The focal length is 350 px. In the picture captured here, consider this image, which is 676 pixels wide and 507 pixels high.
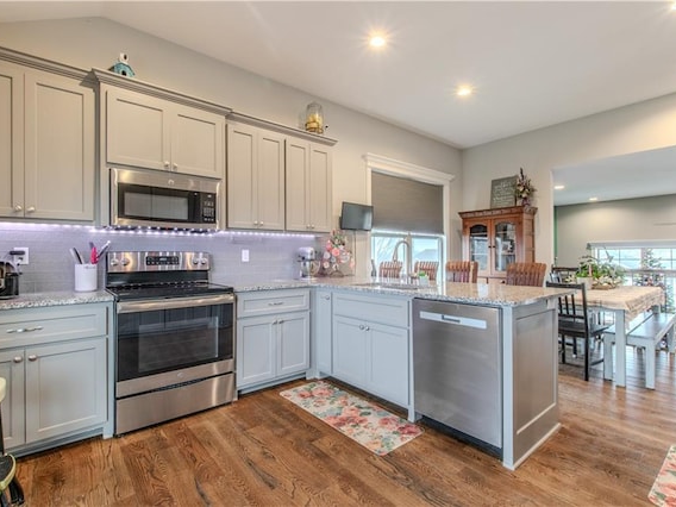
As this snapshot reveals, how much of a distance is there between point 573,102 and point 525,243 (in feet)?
5.87

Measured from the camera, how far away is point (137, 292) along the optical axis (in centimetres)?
249

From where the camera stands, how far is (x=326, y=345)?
10.3 feet

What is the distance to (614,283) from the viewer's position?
400 cm

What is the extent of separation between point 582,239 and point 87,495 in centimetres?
1022

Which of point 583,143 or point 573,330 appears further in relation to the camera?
point 583,143

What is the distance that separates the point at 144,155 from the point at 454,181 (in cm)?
462

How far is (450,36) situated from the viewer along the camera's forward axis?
2.84 metres

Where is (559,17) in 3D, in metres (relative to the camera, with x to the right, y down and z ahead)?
(1.68, -1.78, 2.57)

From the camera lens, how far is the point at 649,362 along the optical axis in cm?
301

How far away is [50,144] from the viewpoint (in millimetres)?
2334

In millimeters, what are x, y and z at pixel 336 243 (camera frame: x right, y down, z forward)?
(-13, -113, 3877)

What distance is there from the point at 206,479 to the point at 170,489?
0.56ft

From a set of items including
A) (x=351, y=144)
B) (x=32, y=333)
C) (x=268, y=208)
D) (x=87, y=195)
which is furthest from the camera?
(x=351, y=144)

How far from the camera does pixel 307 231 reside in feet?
11.8

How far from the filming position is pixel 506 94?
12.6ft

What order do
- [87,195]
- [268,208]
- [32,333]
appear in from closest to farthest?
[32,333], [87,195], [268,208]

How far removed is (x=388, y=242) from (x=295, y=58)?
2569 millimetres

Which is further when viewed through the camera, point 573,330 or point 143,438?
point 573,330

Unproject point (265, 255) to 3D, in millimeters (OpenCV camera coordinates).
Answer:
(-735, 18, 3614)

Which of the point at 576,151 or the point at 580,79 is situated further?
the point at 576,151

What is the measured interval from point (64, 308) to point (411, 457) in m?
2.23

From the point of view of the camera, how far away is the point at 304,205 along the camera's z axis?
354 centimetres
